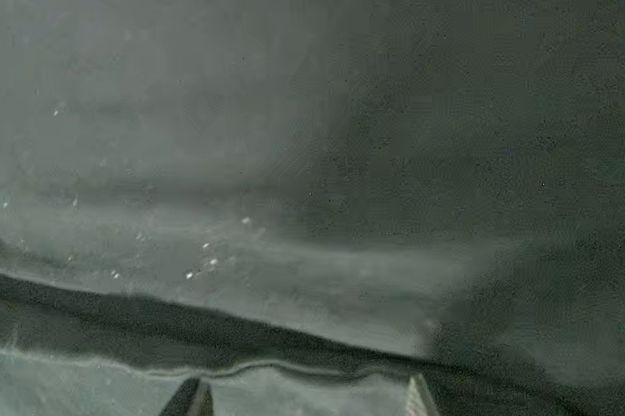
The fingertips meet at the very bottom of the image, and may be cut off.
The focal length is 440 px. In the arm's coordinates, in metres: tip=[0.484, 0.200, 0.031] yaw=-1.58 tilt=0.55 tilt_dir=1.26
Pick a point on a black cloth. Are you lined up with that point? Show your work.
Black cloth: pixel (472, 84)
Going straight down, the gripper lands at: (357, 350)
Gap right in the picture ≈ 0.020 m
Gap up in the picture ≈ 0.065 m
Picture right, in the arm's axes = (cos(yaw), sin(yaw)) = (cos(-1.58), sin(-1.58)) = (-0.009, -1.000)
Picture up, in the arm's axes = (-sin(yaw), cos(yaw)) = (1.000, -0.009)
Move = gap right × picture right + gap up × picture up = 0.020 × (-0.009, -1.000) + 0.065 × (1.000, -0.009) = (0.065, -0.021) m
Target = tip + move = (0.484, 0.200) + (0.065, -0.021) = (0.549, 0.179) m
Length of the move = √(0.065² + (-0.021)²) = 0.068 m
Lined up (within 0.02 m)? 0.068 ≥ 0.02, so no
